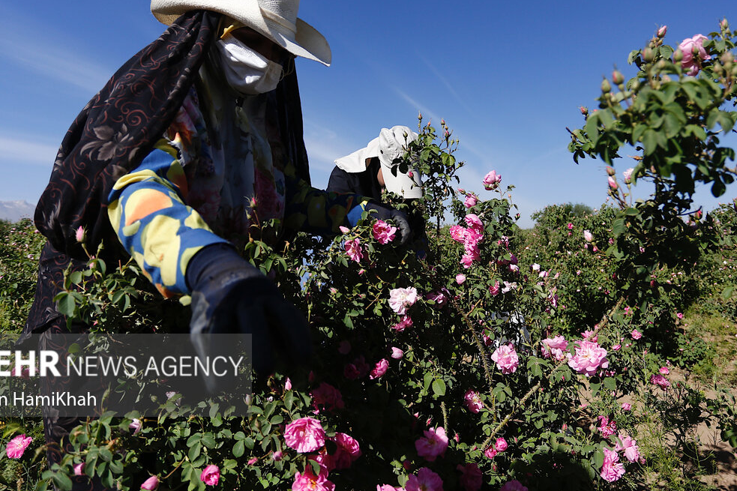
### What's the spatial distance between the white straw hat at (x=245, y=1) and the white face mask at (x=247, y=67)? Roughly is fine. Reply in plain English.
0.13m

